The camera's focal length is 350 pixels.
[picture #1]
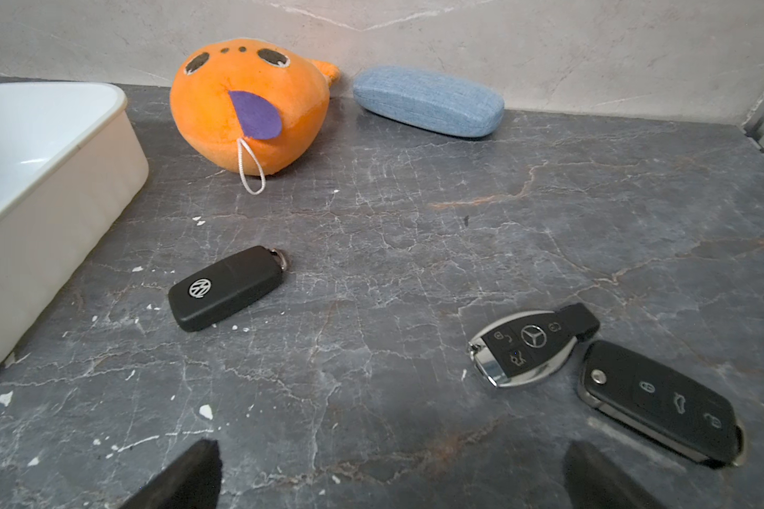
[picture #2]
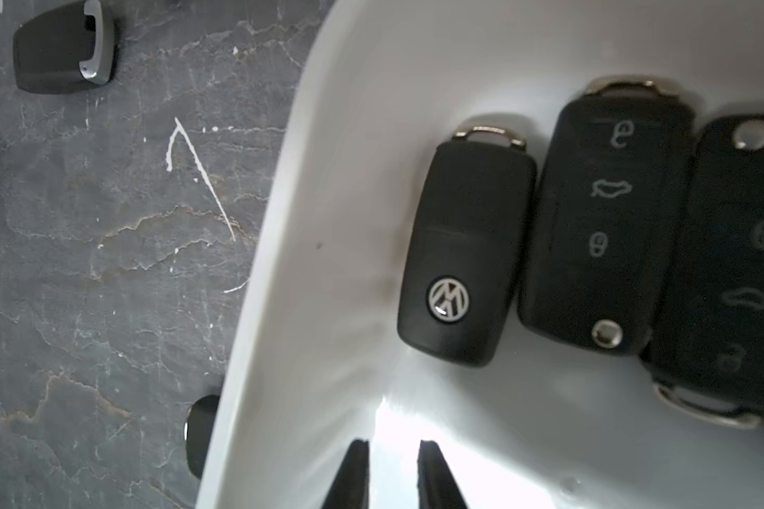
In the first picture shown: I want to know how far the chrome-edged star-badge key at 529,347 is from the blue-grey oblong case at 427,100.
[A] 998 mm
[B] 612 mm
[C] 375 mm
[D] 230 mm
[D] 230 mm

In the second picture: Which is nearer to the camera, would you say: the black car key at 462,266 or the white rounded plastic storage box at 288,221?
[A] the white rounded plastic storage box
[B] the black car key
[A] the white rounded plastic storage box

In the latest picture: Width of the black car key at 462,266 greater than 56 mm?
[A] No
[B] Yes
[A] No

